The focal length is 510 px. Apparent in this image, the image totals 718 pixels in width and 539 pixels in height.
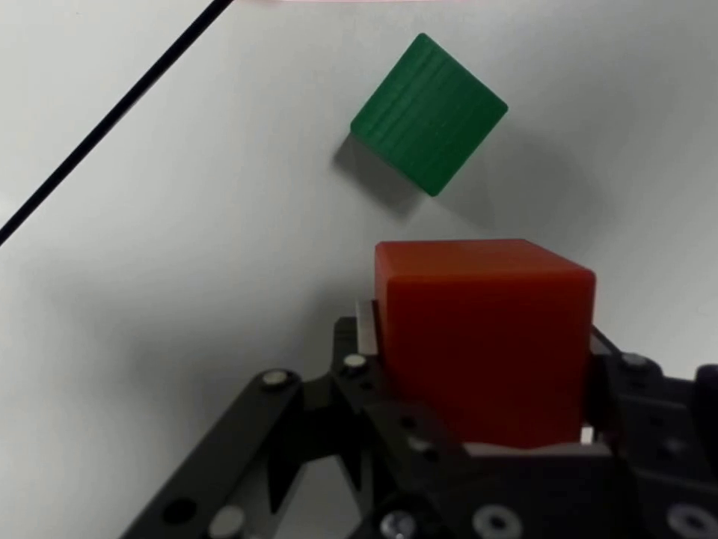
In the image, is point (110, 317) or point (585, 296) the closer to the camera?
point (585, 296)

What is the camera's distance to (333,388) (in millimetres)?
126

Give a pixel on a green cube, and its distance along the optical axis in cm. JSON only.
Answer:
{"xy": [430, 114], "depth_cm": 21.8}

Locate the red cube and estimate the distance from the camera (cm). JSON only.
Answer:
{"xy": [483, 337], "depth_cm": 13.1}

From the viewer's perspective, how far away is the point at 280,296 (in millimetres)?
286

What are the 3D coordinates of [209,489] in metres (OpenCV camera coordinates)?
(-0.025, 0.037, 0.085)

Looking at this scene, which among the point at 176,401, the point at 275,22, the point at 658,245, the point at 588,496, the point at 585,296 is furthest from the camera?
the point at 176,401

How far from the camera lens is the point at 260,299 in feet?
0.940

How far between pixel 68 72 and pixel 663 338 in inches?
13.85

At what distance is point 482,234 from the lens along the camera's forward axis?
278 mm

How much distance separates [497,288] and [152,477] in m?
0.270

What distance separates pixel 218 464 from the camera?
9.2 cm

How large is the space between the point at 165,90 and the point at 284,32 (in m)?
0.069

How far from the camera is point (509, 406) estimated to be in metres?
0.136

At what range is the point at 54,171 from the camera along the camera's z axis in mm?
275

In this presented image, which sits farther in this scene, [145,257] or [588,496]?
[145,257]

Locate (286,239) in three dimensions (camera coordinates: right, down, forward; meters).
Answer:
(-0.040, -0.017, 0.280)

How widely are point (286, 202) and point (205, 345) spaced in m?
0.095

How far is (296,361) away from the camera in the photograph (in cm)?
29.4
